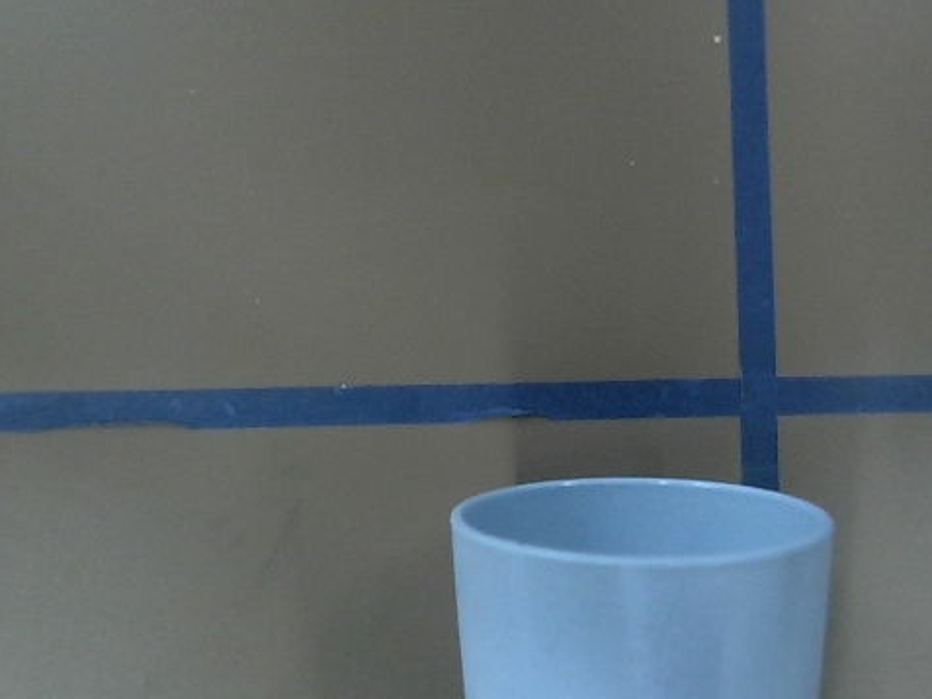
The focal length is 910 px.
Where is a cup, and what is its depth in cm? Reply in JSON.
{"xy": [643, 617], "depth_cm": 15.8}
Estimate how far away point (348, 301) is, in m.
0.228
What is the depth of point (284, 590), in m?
0.227
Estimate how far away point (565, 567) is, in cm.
16.2
